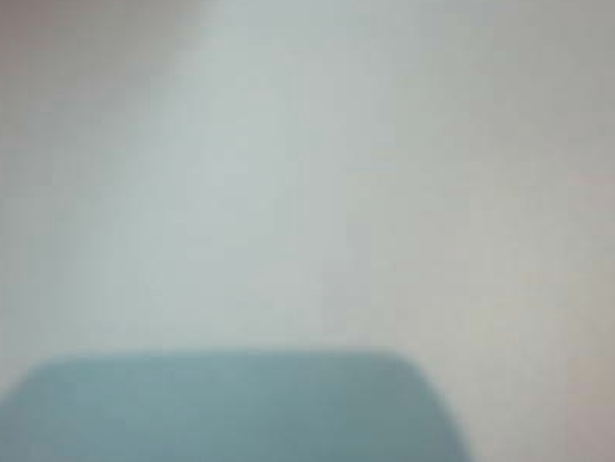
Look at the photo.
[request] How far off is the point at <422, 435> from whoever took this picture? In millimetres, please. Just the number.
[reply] 104
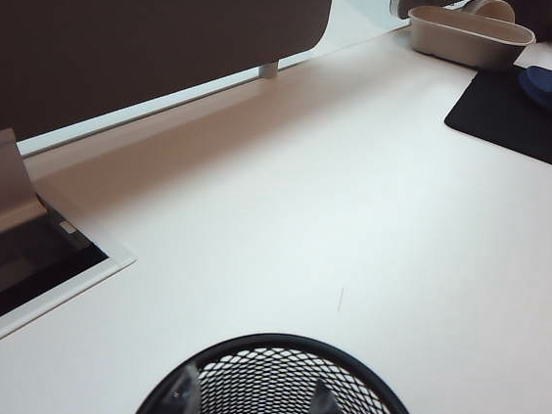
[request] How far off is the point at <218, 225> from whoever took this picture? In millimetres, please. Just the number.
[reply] 343
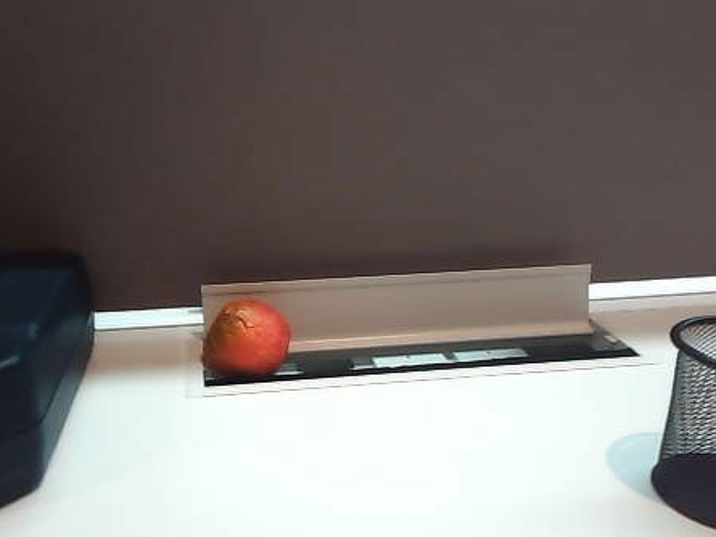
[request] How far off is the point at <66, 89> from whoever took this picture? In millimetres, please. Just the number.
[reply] 599
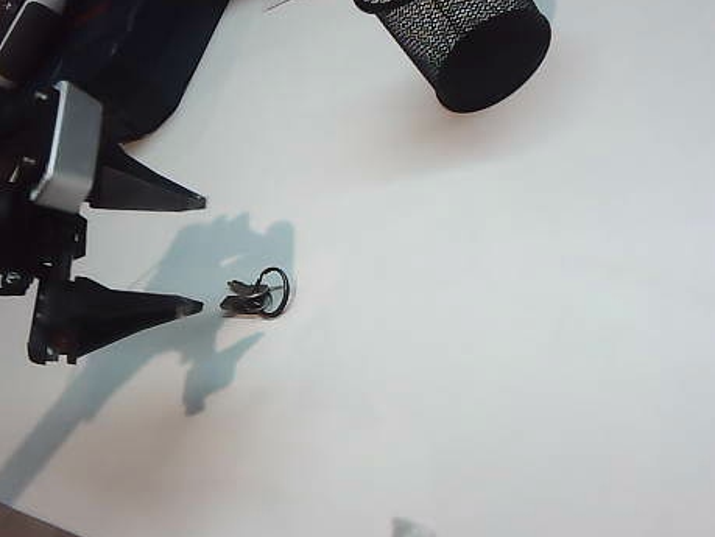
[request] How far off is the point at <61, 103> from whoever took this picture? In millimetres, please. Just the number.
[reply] 357
